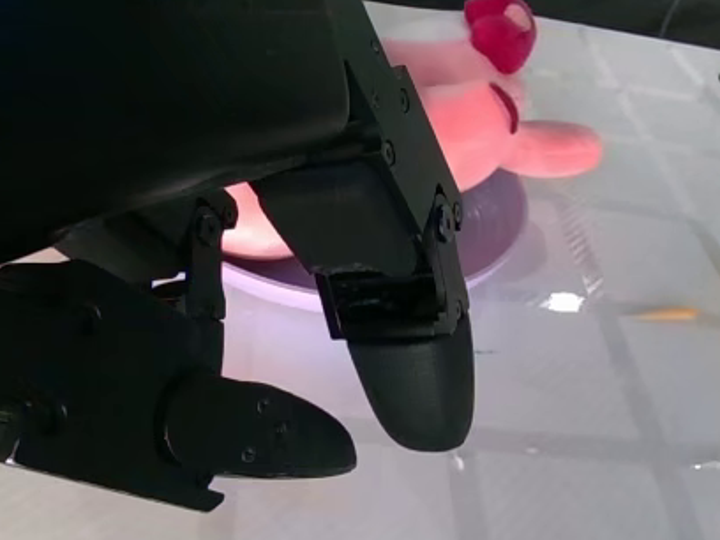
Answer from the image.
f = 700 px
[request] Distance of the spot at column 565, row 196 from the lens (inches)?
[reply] 16.9
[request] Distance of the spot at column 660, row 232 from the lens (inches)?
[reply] 16.6
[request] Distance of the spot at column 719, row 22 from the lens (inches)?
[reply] 40.9
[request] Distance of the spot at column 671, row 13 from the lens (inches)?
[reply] 40.8
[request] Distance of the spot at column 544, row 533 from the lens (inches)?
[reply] 9.7
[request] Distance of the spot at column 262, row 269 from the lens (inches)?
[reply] 12.1
